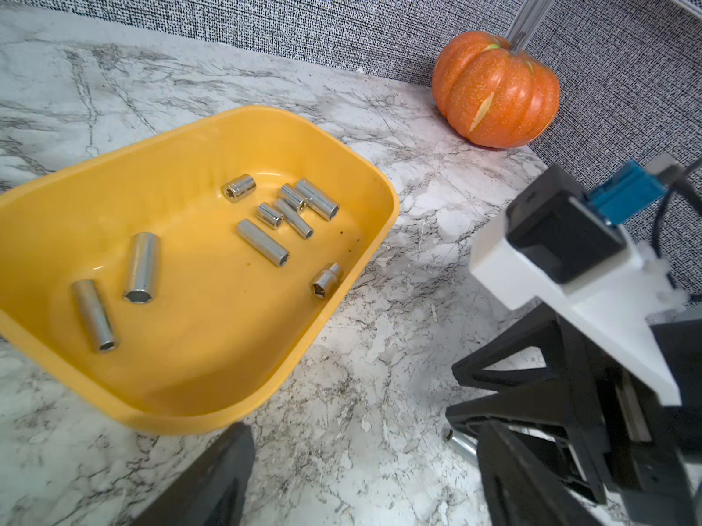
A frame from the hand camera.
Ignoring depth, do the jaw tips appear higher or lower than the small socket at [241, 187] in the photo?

Lower

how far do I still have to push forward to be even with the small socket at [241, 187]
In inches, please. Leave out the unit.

7.9

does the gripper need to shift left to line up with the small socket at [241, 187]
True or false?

True

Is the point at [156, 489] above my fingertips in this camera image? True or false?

False

